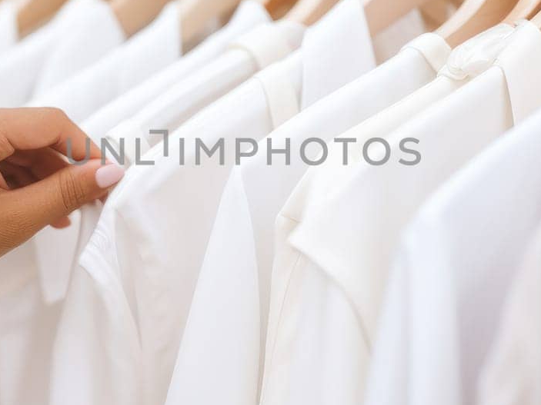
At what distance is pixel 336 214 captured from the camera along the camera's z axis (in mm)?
516

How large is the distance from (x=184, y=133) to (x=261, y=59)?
4.6 inches

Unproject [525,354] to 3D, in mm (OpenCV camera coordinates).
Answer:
(103, 61, 429)

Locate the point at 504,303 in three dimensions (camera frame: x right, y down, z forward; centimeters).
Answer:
(11, 5, 51)

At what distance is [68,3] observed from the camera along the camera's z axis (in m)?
0.95

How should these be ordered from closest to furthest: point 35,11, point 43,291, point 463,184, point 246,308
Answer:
point 463,184
point 246,308
point 43,291
point 35,11

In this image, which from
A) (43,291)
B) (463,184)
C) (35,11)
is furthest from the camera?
(35,11)

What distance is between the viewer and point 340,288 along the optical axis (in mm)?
516

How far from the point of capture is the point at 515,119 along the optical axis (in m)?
0.58

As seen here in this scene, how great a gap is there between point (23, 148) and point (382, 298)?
0.88ft

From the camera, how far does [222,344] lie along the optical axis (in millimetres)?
594

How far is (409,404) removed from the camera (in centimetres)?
47

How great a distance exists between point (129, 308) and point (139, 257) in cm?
3

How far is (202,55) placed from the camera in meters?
0.76

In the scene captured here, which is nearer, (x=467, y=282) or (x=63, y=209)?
(x=467, y=282)

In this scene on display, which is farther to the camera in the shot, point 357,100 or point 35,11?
point 35,11

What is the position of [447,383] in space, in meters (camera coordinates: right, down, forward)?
(0.08, 0.08, 0.47)

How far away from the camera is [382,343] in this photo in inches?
18.5

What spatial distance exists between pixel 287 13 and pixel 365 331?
0.40m

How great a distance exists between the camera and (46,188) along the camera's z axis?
0.66m

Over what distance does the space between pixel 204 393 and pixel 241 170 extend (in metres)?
0.13

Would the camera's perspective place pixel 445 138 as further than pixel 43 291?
No

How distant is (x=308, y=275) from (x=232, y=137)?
161mm
